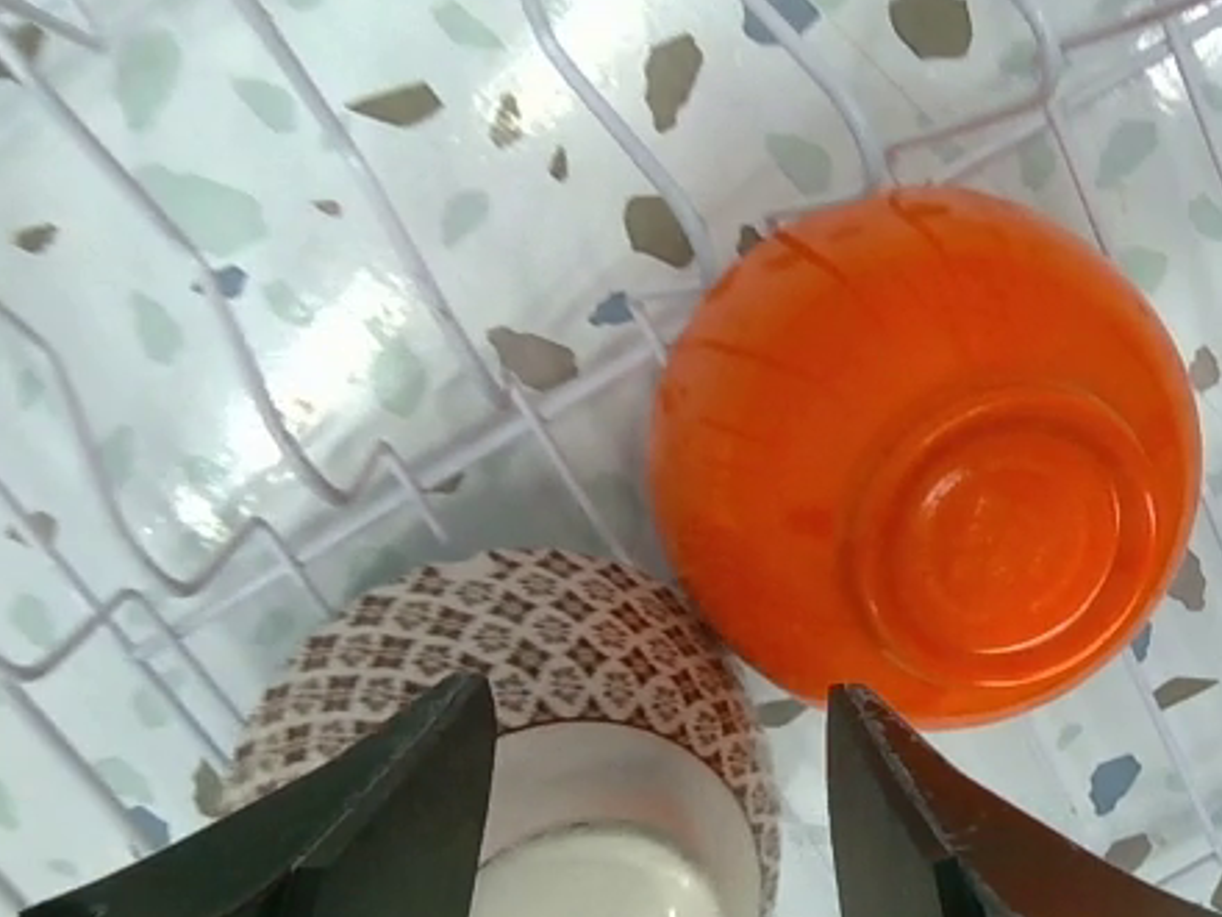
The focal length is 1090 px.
Question: What's the distance to the patterned bowl at [629, 871] from the camera position?
[A] 0.357 meters
[B] 0.176 meters
Answer: B

Question: What's the distance to the orange bowl at [926, 429] from the camera position?
[A] 0.172 meters
[B] 0.103 meters
Answer: A

Question: What's the distance to the dish rack from the camera position?
[A] 0.075 meters
[B] 0.236 meters
[C] 0.133 meters
Answer: B

Question: Could you tell me the width of the orange bowl at [926, 429]?
[A] 0.217 meters
[B] 1.020 meters
[C] 0.100 meters
[D] 0.471 meters
Answer: C

